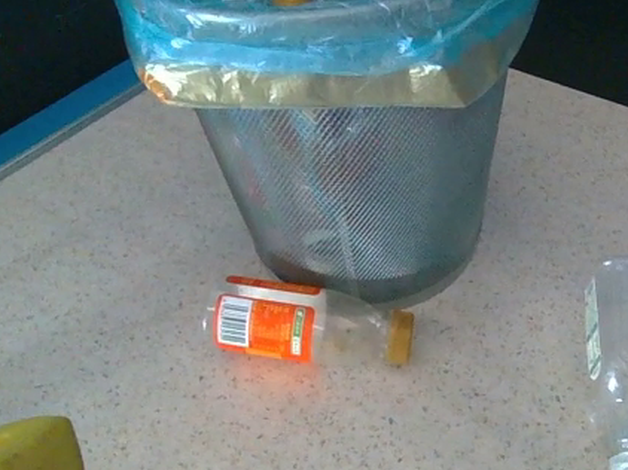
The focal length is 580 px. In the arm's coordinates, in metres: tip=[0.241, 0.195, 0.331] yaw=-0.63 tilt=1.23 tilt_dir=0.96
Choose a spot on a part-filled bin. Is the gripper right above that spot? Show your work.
Part-filled bin: at (356, 186)
Where the gripper would land: below the picture
Gap right in the picture ≈ -0.015 m
Gap up in the picture ≈ 0.238 m
Picture right, in the arm's axes = (cos(yaw), sin(yaw)) = (cos(-0.63), sin(-0.63)) = (0.808, -0.589)
Picture up, in the arm's axes = (-sin(yaw), cos(yaw)) = (0.589, 0.808)
Move = gap right × picture right + gap up × picture up = -0.015 × (0.808, -0.589) + 0.238 × (0.589, 0.808) = (0.128, 0.201) m
Target = tip + move = (0.241, 0.195) + (0.128, 0.201) = (0.369, 0.396) m
Length of the move = √(0.128² + 0.201²) = 0.238 m
Lined up (within 0.02 m)? 0.238 ≥ 0.02, so no
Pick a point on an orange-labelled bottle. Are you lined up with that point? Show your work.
Orange-labelled bottle: at (270, 323)
Where the gripper would land: below the picture
Gap right in the picture ≈ -0.088 m
Gap up in the picture ≈ 0.208 m
Picture right, in the arm's axes = (cos(yaw), sin(yaw)) = (cos(-0.63), sin(-0.63)) = (0.808, -0.589)
Picture up, in the arm's axes = (-sin(yaw), cos(yaw)) = (0.589, 0.808)
Move = gap right × picture right + gap up × picture up = -0.088 × (0.808, -0.589) + 0.208 × (0.589, 0.808) = (0.051, 0.220) m
Target = tip + move = (0.241, 0.195) + (0.051, 0.220) = (0.292, 0.415) m
Length of the move = √(0.051² + 0.220²) = 0.226 m
Lined up (within 0.02 m)? 0.226 ≥ 0.02, so no
